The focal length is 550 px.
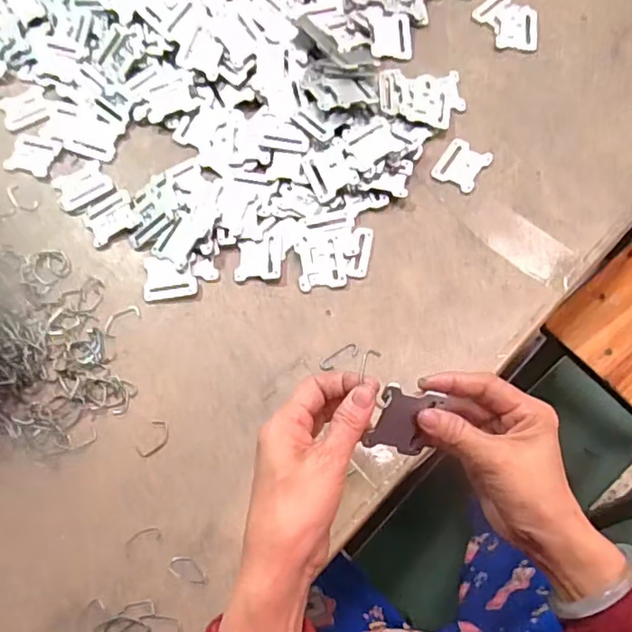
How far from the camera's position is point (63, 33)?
66.3 cm

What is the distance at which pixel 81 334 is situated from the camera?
0.522 metres

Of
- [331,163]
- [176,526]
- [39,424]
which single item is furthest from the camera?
[331,163]

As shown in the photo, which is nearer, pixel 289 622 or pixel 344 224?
pixel 289 622

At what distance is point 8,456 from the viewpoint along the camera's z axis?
1.571 feet

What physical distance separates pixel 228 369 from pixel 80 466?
150 millimetres

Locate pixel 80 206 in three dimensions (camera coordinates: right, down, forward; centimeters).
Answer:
(-23.0, -10.2, 58.4)

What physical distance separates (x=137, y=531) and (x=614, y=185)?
537mm

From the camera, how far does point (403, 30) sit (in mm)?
632

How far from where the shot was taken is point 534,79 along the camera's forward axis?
60.1cm

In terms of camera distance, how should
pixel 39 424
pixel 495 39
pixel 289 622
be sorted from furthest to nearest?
1. pixel 495 39
2. pixel 39 424
3. pixel 289 622

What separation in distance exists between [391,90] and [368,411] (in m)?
0.390

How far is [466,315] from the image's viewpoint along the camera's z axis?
49.3 centimetres

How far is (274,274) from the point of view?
1.729 ft

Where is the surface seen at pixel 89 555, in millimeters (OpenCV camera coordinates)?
(-183, 197, 437)

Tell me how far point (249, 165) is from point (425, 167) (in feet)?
0.573

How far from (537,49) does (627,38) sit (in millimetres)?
98

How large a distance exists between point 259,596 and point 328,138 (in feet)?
1.409

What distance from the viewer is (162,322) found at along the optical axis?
1.714ft

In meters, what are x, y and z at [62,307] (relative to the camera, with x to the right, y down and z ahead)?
(-0.233, -0.002, 0.535)

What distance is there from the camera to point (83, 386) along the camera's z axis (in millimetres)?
498

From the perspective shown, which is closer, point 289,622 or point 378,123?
point 289,622

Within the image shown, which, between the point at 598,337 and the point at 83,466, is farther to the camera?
the point at 598,337
